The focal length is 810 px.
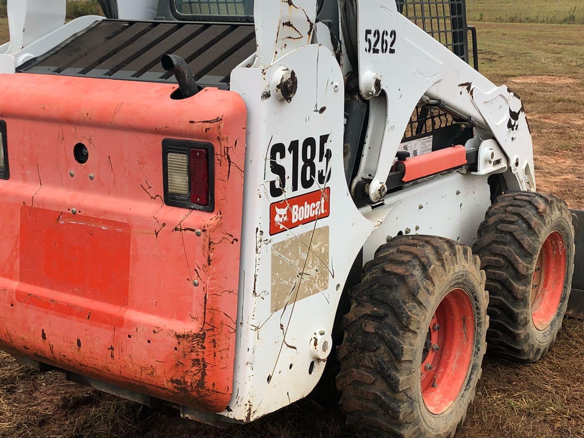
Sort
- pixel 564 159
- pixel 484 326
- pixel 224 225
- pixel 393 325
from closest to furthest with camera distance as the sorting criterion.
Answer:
pixel 224 225 < pixel 393 325 < pixel 484 326 < pixel 564 159

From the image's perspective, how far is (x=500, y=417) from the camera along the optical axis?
12.2 ft

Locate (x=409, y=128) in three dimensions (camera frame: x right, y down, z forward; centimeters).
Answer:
(56, -43, 379)

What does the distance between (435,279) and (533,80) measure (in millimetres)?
14688

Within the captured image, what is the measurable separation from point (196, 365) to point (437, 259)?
3.51 ft

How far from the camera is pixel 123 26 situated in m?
3.54

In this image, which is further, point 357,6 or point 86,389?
point 86,389

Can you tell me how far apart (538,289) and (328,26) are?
2119 millimetres

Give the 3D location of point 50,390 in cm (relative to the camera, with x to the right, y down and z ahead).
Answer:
(-116, 82, 393)

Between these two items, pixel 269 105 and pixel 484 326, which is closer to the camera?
pixel 269 105

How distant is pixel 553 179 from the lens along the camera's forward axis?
334 inches

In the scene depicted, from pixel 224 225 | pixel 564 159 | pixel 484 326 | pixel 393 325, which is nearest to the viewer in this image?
pixel 224 225

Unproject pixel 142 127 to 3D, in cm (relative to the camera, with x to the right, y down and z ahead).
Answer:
(-49, -30, 265)

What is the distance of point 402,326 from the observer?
9.88 feet

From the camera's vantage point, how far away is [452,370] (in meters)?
3.55

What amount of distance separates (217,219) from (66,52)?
4.31ft

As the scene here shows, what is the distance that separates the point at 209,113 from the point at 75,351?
1.04 metres

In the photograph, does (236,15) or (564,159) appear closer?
(236,15)

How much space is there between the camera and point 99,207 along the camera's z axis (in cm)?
279

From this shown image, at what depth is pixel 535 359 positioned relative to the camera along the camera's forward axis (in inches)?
167

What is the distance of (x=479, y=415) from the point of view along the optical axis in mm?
3728

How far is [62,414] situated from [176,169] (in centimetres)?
163

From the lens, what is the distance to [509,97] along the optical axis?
4.44 metres
